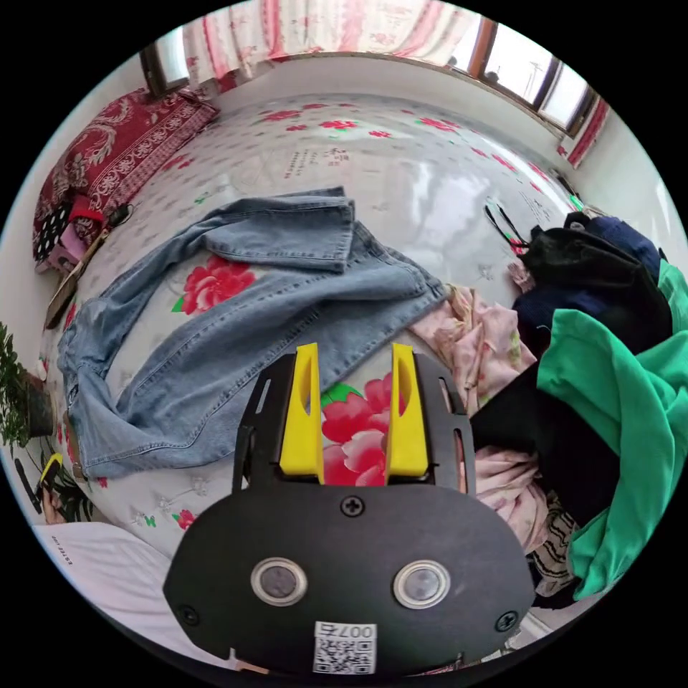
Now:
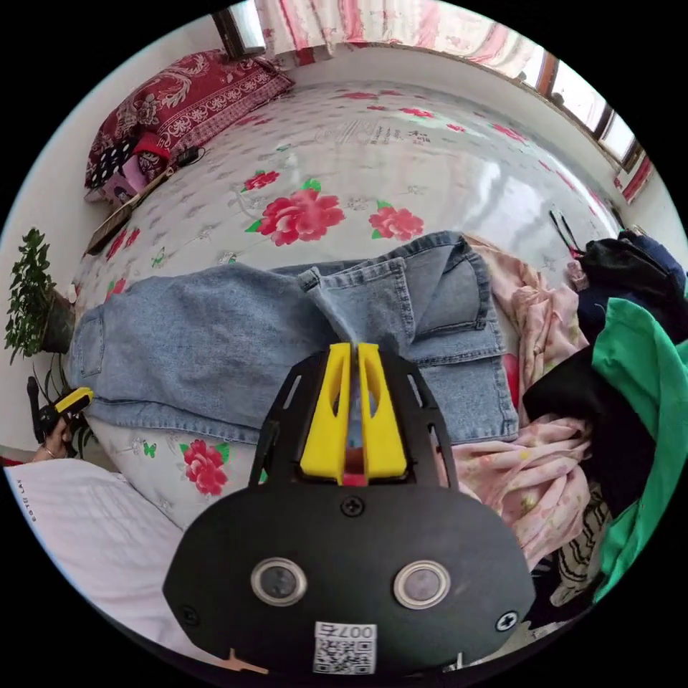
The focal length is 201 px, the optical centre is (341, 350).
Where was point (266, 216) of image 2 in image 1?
[187, 292]
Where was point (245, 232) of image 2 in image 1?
[171, 312]
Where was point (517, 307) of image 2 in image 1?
[441, 345]
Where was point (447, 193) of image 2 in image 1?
[364, 222]
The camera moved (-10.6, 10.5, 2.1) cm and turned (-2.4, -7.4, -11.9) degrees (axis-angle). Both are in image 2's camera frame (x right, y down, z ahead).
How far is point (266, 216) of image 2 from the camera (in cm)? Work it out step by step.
Match in image 1: (187, 292)
Lens distortion: too large to triangulate
Depth by eye ≈ 44.0 cm
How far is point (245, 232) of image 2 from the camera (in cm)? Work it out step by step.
Match in image 1: (171, 312)
Lens distortion: too large to triangulate
Depth by eye ≈ 43.6 cm
